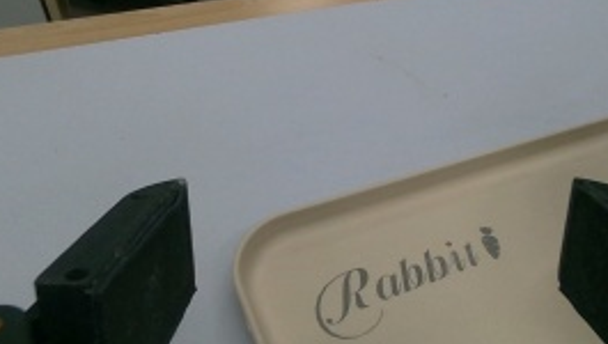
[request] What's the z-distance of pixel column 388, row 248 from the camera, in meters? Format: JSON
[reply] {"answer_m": 0.242}
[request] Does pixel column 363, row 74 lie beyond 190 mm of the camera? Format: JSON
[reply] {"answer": true}
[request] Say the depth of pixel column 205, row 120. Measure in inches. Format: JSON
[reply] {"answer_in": 12.6}
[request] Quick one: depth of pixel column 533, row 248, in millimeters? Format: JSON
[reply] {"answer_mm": 242}
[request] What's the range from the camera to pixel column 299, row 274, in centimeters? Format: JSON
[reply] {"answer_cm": 23.0}
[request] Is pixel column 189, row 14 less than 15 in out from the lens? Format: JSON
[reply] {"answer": false}
